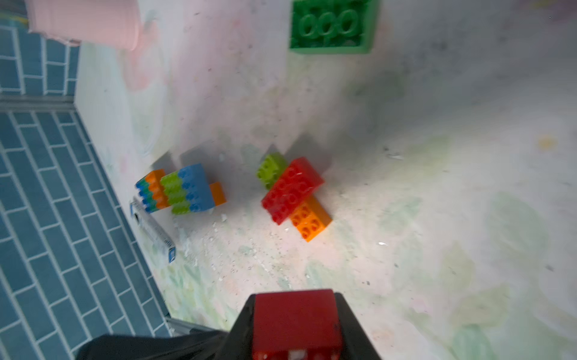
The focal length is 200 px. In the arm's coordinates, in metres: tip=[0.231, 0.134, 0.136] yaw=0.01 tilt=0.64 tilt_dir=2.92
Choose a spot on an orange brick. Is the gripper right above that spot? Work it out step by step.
Orange brick: pixel (312, 222)
Where the gripper would land: (371, 206)
Gap right in the image ≈ -0.050 m
Gap up in the image ≈ -0.021 m
Image right, in the arm's axes = (cos(yaw), sin(yaw)) = (cos(0.01), sin(0.01)) = (1.000, 0.010)
Image up, in the arm's axes = (-sin(yaw), cos(yaw)) = (-0.010, 1.000)
Move = gap right · image right + gap up · image up = -0.050 · (1.000, 0.010) + (-0.021) · (-0.010, 1.000) = (-0.050, -0.022) m
New position = tip + move = (0.231, 0.134) + (-0.050, -0.022) = (0.181, 0.112) m
Length of the move = √((-0.050)² + (-0.022)²) = 0.055 m
Lined up (within 0.02 m)? 0.055 ≥ 0.02, so no
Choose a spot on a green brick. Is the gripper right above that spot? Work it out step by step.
Green brick: pixel (332, 24)
Where the gripper would land: (371, 206)
Gap right in the image ≈ -0.036 m
Gap up in the image ≈ 0.134 m
Image right, in the arm's axes = (cos(yaw), sin(yaw)) = (cos(0.01), sin(0.01)) = (1.000, 0.010)
Image up, in the arm's axes = (-sin(yaw), cos(yaw)) = (-0.010, 1.000)
Move = gap right · image right + gap up · image up = -0.036 · (1.000, 0.010) + 0.134 · (-0.010, 1.000) = (-0.037, 0.134) m
New position = tip + move = (0.231, 0.134) + (-0.037, 0.134) = (0.194, 0.268) m
Length of the move = √((-0.037)² + 0.134²) = 0.139 m
Lined up (within 0.02 m)? 0.139 ≥ 0.02, so no
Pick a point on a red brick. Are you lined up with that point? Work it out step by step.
Red brick: pixel (296, 327)
Where the gripper would land: (371, 206)
Gap right in the image ≈ 0.012 m (measured in the arm's xy plane; from this camera angle, the point appears left of the landing spot)
Gap up in the image ≈ 0.010 m (measured in the arm's xy plane; from this camera angle, the point appears below the landing spot)
Image right, in the arm's axes = (cos(yaw), sin(yaw)) = (cos(0.01), sin(0.01)) = (1.000, 0.010)
Image up, in the arm's axes = (-sin(yaw), cos(yaw)) = (-0.010, 1.000)
Move = gap right · image right + gap up · image up = 0.012 · (1.000, 0.010) + 0.010 · (-0.010, 1.000) = (0.012, 0.010) m
New position = tip + move = (0.231, 0.134) + (0.012, 0.010) = (0.243, 0.144) m
Length of the move = √(0.012² + 0.010²) = 0.016 m
Lined up (within 0.02 m)? 0.016 < 0.02, so yes
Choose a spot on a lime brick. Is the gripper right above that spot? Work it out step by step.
Lime brick: pixel (269, 167)
Where the gripper would land: (371, 206)
Gap right in the image ≈ -0.106 m
Gap up in the image ≈ 0.024 m
Image right, in the arm's axes = (cos(yaw), sin(yaw)) = (cos(0.01), sin(0.01)) = (1.000, 0.010)
Image up, in the arm's axes = (-sin(yaw), cos(yaw)) = (-0.010, 1.000)
Move = gap right · image right + gap up · image up = -0.106 · (1.000, 0.010) + 0.024 · (-0.010, 1.000) = (-0.106, 0.023) m
New position = tip + move = (0.231, 0.134) + (-0.106, 0.023) = (0.125, 0.157) m
Length of the move = √((-0.106)² + 0.023²) = 0.108 m
Lined up (within 0.02 m)? 0.108 ≥ 0.02, so no
